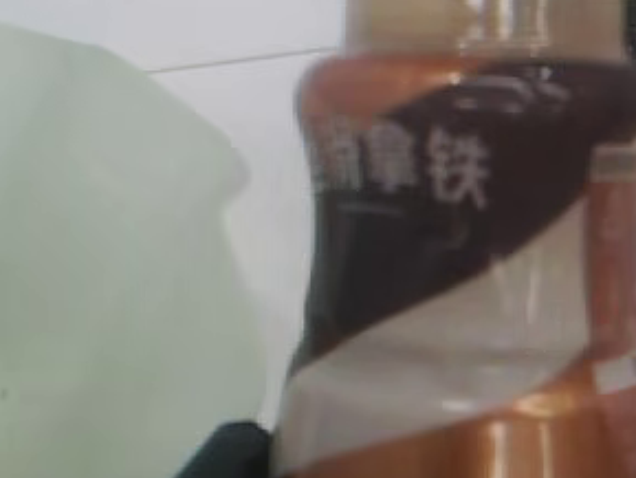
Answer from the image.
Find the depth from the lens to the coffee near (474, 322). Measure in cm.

9.1 centimetres.

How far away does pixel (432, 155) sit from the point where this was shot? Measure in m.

0.090 metres.

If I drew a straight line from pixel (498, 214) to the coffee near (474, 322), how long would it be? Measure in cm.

0.9 centimetres.

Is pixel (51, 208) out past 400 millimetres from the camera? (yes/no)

No.

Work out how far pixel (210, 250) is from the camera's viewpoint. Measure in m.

0.216 metres.

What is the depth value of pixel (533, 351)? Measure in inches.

3.6 inches.

